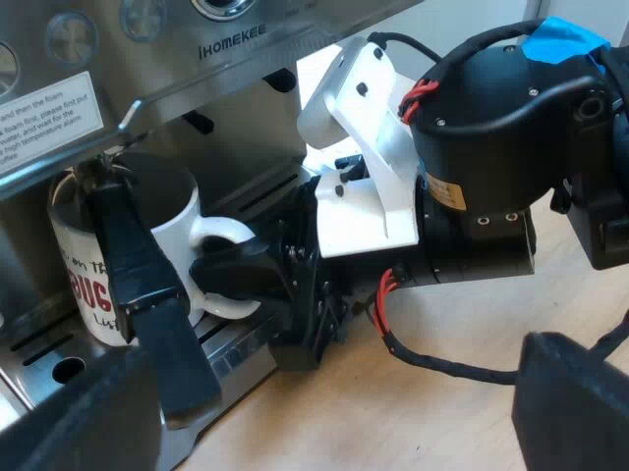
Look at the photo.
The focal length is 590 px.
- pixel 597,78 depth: 22 centimeters
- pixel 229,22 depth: 26 centimeters
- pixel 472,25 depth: 128 centimeters
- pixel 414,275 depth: 30 centimeters
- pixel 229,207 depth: 47 centimeters
